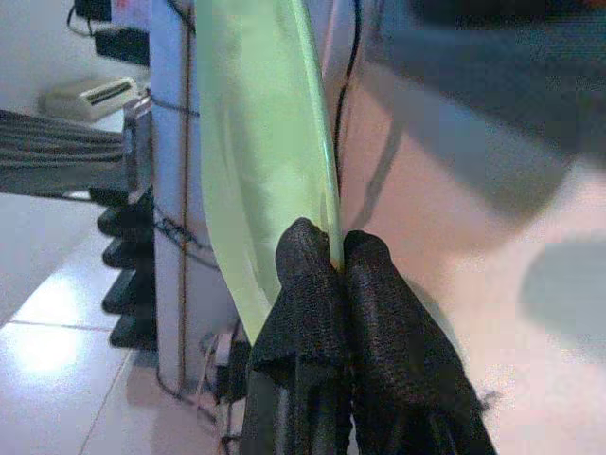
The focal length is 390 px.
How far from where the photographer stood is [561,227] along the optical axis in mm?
120

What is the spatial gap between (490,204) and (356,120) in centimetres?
26.9

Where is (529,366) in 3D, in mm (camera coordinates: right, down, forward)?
(73, 44, 127)

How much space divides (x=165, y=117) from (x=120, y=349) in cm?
55.7

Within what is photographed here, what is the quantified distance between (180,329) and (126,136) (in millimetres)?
355

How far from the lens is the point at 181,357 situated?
2.293 ft

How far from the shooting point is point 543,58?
136 millimetres

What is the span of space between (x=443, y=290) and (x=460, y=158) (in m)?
0.063

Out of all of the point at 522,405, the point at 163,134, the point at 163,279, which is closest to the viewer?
the point at 522,405

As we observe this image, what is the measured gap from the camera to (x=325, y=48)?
0.442m

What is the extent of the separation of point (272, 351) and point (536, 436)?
0.350 ft

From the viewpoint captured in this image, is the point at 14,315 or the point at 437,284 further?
the point at 14,315

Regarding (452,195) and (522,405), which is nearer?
(522,405)

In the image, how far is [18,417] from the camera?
67.2 centimetres

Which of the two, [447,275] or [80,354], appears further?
[80,354]

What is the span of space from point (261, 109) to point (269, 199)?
0.037 m

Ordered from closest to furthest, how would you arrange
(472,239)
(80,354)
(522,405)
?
(522,405) → (472,239) → (80,354)

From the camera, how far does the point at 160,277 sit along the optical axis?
1.919 feet

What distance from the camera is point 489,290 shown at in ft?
0.492

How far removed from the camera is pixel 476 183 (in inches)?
6.56

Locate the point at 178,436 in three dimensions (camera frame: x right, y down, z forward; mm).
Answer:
(-226, 356, 677)

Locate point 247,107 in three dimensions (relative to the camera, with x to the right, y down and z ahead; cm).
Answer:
(-2.5, -5.3, 16.2)

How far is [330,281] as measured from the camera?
0.074 metres
